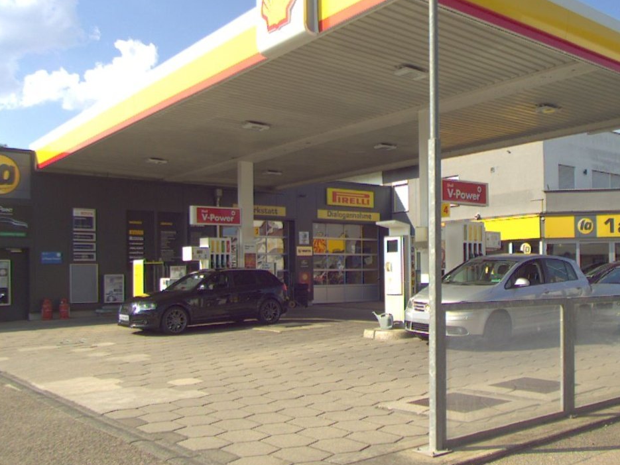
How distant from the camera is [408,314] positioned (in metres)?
11.2

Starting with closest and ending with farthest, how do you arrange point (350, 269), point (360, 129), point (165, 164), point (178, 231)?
point (360, 129)
point (165, 164)
point (178, 231)
point (350, 269)

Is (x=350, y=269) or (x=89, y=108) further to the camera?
(x=350, y=269)

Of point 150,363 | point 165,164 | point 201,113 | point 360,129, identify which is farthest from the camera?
point 165,164

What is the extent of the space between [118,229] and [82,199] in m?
1.47

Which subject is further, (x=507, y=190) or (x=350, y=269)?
(x=350, y=269)

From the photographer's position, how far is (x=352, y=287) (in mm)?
28979

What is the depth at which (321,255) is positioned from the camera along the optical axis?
34.0m

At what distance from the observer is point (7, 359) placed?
11.7 metres

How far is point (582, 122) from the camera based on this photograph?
15.8m

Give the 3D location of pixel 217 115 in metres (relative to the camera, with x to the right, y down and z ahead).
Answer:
(-2.09, -2.55, 15.20)

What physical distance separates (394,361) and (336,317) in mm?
8301

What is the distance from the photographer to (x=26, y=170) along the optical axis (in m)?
21.0

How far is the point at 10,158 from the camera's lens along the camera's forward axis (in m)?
20.8

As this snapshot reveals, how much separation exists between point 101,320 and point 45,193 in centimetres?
498

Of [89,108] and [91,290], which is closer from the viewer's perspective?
[89,108]

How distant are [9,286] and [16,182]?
122 inches

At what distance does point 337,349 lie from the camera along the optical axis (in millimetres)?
10890

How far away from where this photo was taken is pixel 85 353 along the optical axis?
12082 millimetres

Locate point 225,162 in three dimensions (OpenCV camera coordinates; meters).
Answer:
(-2.54, -2.06, 20.39)

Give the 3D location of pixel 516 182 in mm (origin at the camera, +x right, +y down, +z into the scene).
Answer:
(7866, -1847, 24717)

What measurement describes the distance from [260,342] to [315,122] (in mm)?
5720

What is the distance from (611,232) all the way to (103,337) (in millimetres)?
17550
